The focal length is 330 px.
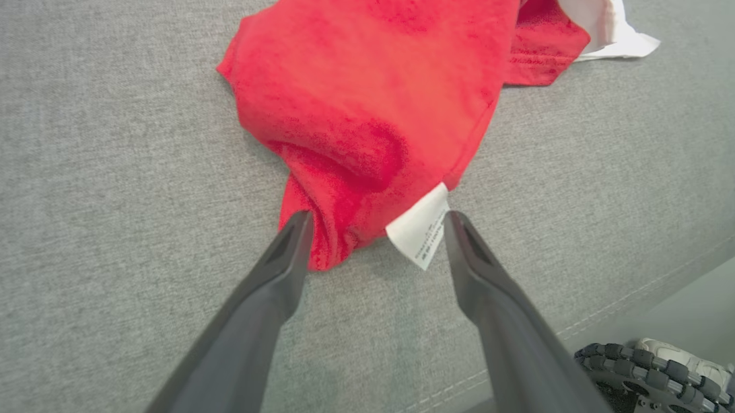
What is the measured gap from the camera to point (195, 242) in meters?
0.129

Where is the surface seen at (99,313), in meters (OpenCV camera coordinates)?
(-0.097, 0.039, 0.116)

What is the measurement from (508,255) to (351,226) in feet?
0.293

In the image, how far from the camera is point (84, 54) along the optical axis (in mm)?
138

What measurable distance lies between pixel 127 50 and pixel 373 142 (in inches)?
4.91

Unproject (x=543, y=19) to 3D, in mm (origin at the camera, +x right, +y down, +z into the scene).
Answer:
(104, -111, 188)

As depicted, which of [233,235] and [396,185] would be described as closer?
[396,185]

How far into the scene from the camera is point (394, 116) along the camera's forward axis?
10.9 cm

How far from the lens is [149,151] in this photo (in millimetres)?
132

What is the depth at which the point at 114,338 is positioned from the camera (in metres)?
0.116

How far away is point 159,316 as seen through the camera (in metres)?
0.121

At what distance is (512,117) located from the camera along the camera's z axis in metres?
0.184

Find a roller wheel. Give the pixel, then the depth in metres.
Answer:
(666, 396), 0.324 metres

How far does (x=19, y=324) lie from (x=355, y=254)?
0.407 ft

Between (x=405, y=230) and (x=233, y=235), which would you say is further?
(x=233, y=235)

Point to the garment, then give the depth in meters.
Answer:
(377, 85), 0.115 meters

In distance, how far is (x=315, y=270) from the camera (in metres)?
0.132

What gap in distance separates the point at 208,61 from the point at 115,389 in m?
0.139

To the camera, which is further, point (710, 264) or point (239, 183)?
point (710, 264)
